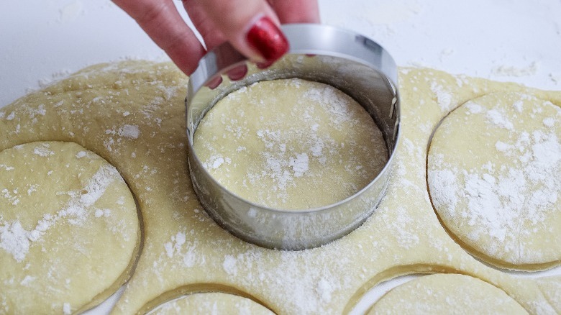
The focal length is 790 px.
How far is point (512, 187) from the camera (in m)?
0.320
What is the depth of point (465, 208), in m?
0.313
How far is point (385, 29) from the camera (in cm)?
40.3
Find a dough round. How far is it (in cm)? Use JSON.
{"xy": [290, 144], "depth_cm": 31.8}
